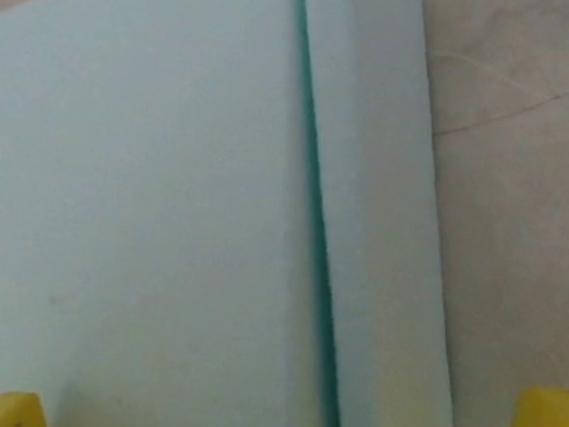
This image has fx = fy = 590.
Prompt: In this picture, how far from the camera is the point at (x=36, y=279) (centimetres)? Roughly is fine.
Response: 10

Prompt: how far away is the point at (x=248, y=204) from the point at (x=27, y=36)
(Unit: centimetres) Roughly is fine.
Response: 6

Prompt: i need the depth for the point at (x=248, y=204)
(Unit: centimetres) Roughly is fine.
Response: 8

Prompt: What's the distance from my viewpoint to the point at (x=516, y=135) (centimetres)? Roughly is fine.
Response: 11

Prompt: At what distance from the camera does the point at (x=107, y=409) appear (centimetres)? Roughly is fine.
Response: 9

Prompt: Would you say the point at (x=58, y=379) lies more than 5.5 cm from where the camera is?
Response: yes

